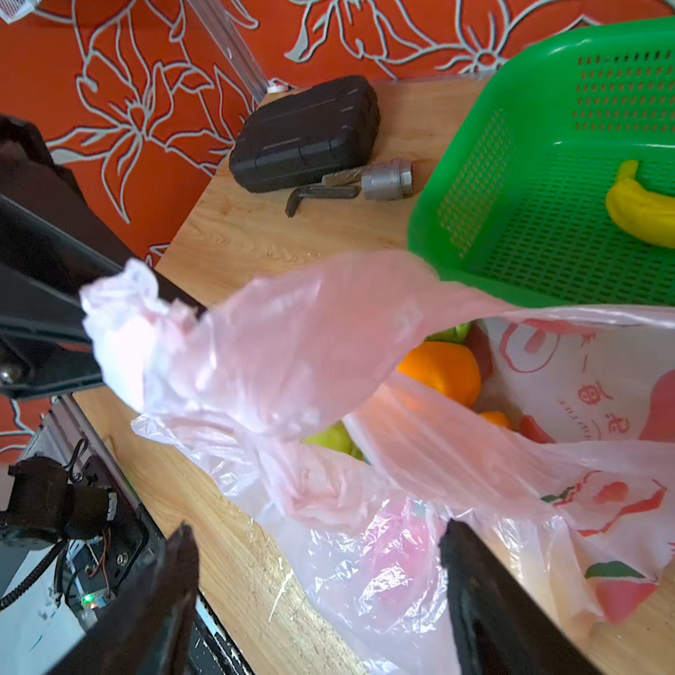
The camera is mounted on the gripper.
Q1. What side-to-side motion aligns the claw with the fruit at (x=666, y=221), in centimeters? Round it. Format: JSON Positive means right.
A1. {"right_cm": 28}

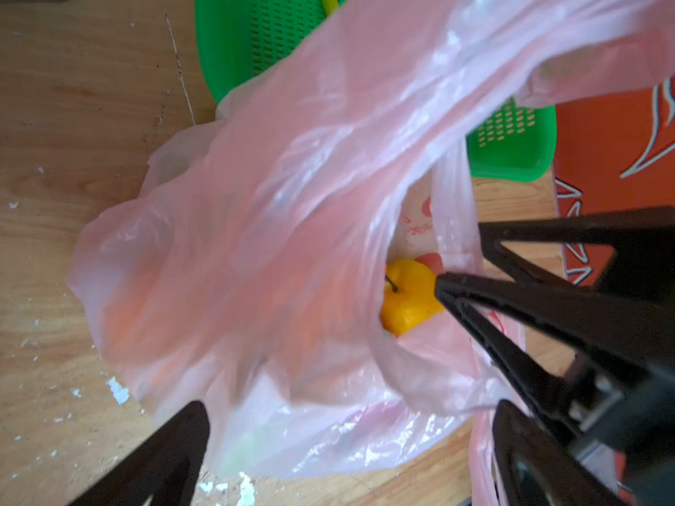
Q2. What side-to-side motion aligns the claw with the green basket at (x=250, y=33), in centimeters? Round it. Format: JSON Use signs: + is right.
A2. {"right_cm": -9}

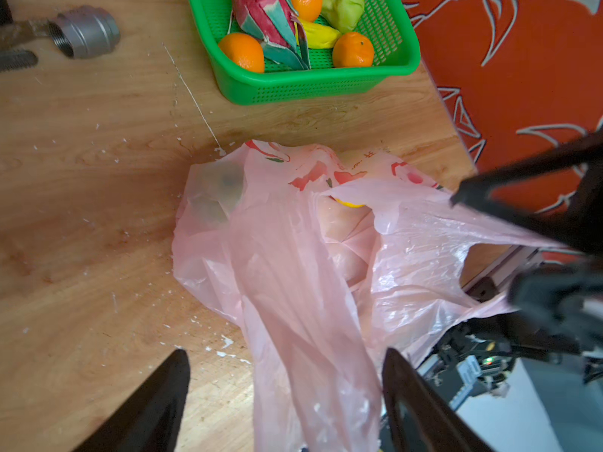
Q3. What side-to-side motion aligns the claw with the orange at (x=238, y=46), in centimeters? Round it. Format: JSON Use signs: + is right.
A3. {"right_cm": -6}

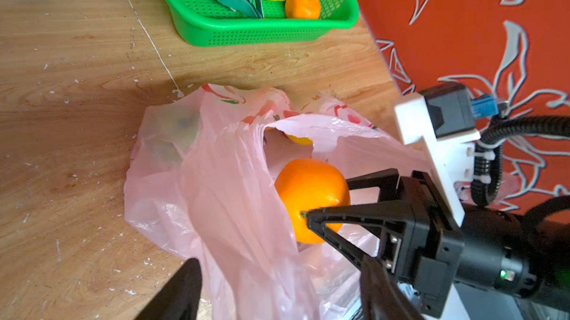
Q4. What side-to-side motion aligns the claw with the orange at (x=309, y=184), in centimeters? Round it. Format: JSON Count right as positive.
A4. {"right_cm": 3}

